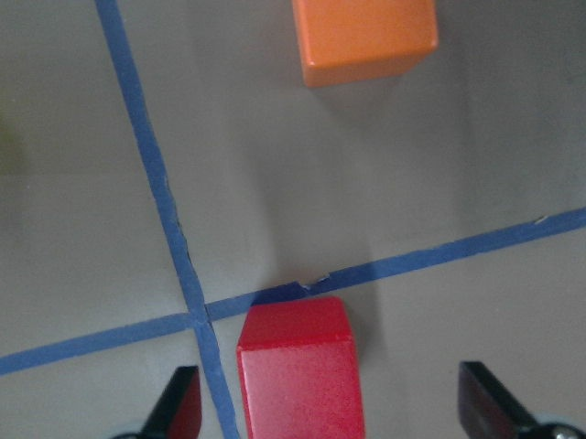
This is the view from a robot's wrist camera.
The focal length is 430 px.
Please give the horizontal and the vertical move that line up the jaws with the red block. Use metres. Just the number. Count right and up as positive.
(-0.011, 0.004)

Along the approach axis only, how far from the fingertips to the red block? Use metres. Just the number.
0.011

